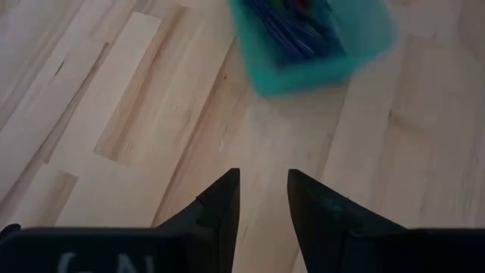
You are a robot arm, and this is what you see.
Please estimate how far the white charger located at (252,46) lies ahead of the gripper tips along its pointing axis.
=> I'd need a view that shows the white charger, and this one doesn't.
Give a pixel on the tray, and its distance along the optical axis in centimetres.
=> (311,42), 27.5cm
